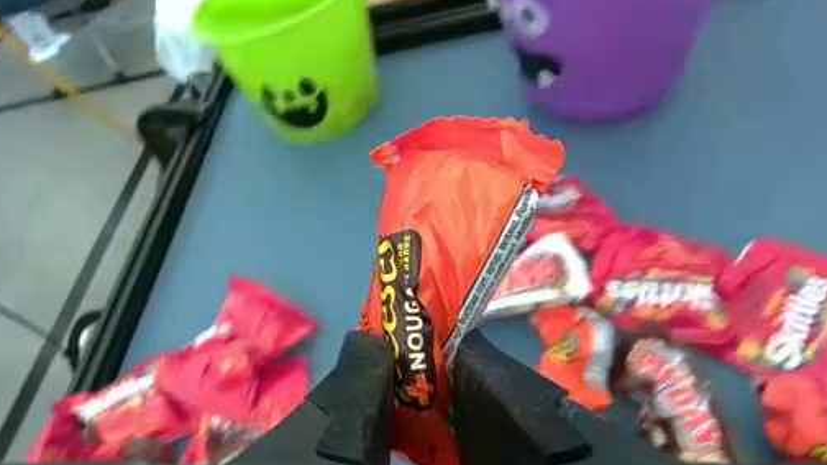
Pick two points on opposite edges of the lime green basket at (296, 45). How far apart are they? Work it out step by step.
Actual span ≈ 13.1 cm
Edge pixels: (217, 56), (376, 56)
Span in the image = 376 - 217 = 159 px
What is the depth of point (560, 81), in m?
0.357
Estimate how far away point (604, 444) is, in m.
0.062
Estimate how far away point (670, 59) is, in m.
0.344
